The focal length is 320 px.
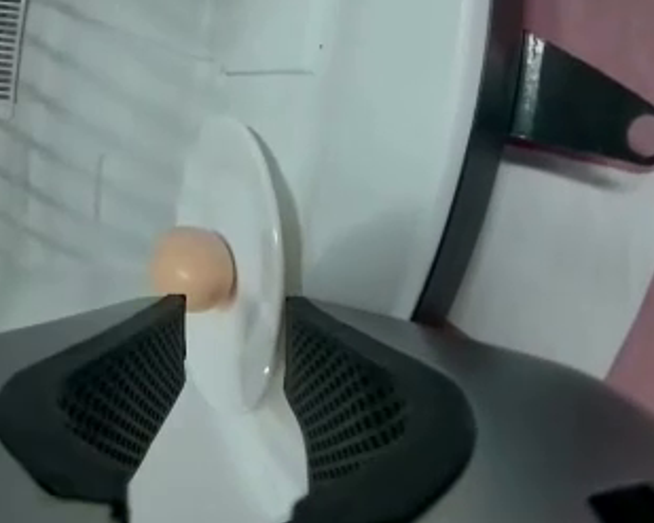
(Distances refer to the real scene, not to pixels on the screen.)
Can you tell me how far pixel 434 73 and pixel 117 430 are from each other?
0.121 meters

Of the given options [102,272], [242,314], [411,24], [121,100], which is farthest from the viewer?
[102,272]

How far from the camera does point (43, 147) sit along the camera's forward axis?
0.165m

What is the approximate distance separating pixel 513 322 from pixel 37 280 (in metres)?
0.299

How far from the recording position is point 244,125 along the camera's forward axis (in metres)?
0.150

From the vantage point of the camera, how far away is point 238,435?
0.168m

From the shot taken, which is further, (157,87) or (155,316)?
(157,87)

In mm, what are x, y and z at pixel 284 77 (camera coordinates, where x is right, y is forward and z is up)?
(-16, 126, 80)

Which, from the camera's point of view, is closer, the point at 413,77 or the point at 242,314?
the point at 413,77

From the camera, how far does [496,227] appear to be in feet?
0.408

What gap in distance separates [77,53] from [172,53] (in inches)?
2.87

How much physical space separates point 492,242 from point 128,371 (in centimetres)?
12.7

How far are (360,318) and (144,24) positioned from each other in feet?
0.766

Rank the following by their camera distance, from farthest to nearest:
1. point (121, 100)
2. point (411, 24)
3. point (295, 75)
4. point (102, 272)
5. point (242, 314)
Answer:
point (102, 272)
point (121, 100)
point (242, 314)
point (295, 75)
point (411, 24)

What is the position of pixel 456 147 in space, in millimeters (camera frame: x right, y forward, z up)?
(34, 79, 27)

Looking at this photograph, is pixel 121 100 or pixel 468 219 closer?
pixel 468 219

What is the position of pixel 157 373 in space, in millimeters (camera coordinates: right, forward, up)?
(-47, 89, -36)

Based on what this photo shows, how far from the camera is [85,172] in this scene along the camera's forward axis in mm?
192

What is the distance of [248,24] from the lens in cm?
14.6

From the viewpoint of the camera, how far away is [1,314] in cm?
15.7

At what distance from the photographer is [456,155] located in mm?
80

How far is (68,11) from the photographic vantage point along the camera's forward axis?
12.4 cm

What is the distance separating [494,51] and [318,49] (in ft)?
0.213
